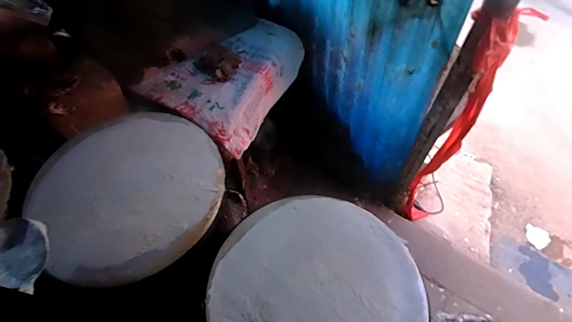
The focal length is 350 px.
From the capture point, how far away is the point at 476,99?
0.951 meters

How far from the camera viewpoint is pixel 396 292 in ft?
1.959

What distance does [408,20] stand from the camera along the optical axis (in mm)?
868

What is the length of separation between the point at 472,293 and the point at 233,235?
120.2 cm

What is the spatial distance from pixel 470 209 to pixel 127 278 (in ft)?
5.405

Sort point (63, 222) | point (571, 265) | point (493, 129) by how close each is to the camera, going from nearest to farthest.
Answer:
point (63, 222) → point (571, 265) → point (493, 129)

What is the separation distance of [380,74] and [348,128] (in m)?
0.326

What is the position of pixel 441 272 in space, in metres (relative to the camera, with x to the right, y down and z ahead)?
(0.649, 0.465, 1.446)

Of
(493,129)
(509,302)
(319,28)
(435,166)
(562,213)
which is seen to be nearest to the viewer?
(319,28)

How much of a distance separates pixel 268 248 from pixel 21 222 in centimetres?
39.1

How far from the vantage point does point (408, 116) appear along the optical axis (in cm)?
109.6

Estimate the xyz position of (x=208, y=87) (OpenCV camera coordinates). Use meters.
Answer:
(-0.226, -0.211, 1.004)

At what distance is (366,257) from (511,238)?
151.1cm

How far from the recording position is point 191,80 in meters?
1.017

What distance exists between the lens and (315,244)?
64.7 cm

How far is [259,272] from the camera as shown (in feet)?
2.008

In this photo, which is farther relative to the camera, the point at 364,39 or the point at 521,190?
the point at 521,190

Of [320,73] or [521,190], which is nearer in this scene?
[320,73]

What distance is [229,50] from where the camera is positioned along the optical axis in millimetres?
1101

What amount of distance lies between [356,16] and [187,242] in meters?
0.727

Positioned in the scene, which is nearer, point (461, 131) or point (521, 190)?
point (461, 131)

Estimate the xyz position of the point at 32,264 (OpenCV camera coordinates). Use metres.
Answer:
(-0.365, 0.149, 0.500)

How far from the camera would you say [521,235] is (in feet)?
5.870
